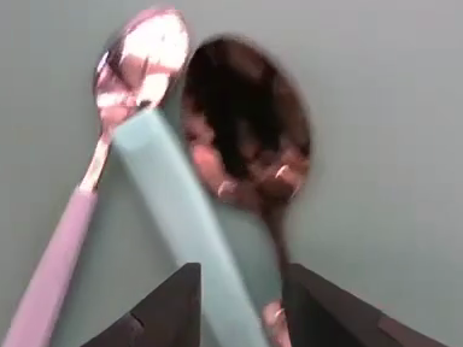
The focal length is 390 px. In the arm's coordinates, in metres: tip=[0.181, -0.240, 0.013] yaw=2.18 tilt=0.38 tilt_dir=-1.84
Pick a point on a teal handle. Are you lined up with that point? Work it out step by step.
Teal handle: pixel (179, 196)
Going straight down, the gripper lands at: (254, 264)
Offset right in the image ≈ -0.023 m
Offset up in the image ≈ 0.022 m
Image right, in the arm's axes = (cos(yaw), sin(yaw)) = (cos(2.18), sin(2.18)) = (-0.572, 0.820)
Image up, in the arm's axes = (-sin(yaw), cos(yaw)) = (-0.820, -0.572)
Move = offset right · image right + offset up · image up = -0.023 · (-0.572, 0.820) + 0.022 · (-0.820, -0.572) = (-0.005, -0.031) m
Target = tip + move = (0.181, -0.240) + (-0.005, -0.031) = (0.176, -0.271) m
Length of the move = √((-0.005)² + (-0.031)²) = 0.031 m
Lined up (within 0.02 m)? 0.031 ≥ 0.02, so no
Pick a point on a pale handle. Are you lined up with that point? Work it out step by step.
Pale handle: pixel (48, 277)
Going straight down, the gripper lands at: (254, 264)
Offset right in the image ≈ -0.075 m
Offset up in the image ≈ -0.008 m
Image right, in the arm's axes = (cos(yaw), sin(yaw)) = (cos(2.18), sin(2.18)) = (-0.572, 0.820)
Image up, in the arm's axes = (-sin(yaw), cos(yaw)) = (-0.820, -0.572)
Move = offset right · image right + offset up · image up = -0.075 · (-0.572, 0.820) + (-0.008) · (-0.820, -0.572) = (0.049, -0.057) m
Target = tip + move = (0.181, -0.240) + (0.049, -0.057) = (0.230, -0.297) m
Length of the move = √(0.049² + (-0.057)²) = 0.075 m
Lined up (within 0.02 m)? 0.075 ≥ 0.02, so no
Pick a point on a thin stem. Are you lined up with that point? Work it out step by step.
Thin stem: pixel (276, 236)
Going straight down, the gripper lands at: (254, 264)
Offset right in the image ≈ 0.008 m
Offset up in the image ≈ 0.009 m
Image right, in the arm's axes = (cos(yaw), sin(yaw)) = (cos(2.18), sin(2.18)) = (-0.572, 0.820)
Image up, in the arm's axes = (-sin(yaw), cos(yaw)) = (-0.820, -0.572)
Move = offset right · image right + offset up · image up = 0.008 · (-0.572, 0.820) + 0.009 · (-0.820, -0.572) = (-0.012, 0.001) m
Target = tip + move = (0.181, -0.240) + (-0.012, 0.001) = (0.169, -0.239) m
Length of the move = √((-0.012)² + 0.001²) = 0.012 m
Lined up (within 0.02 m)? 0.012 < 0.02, so yes
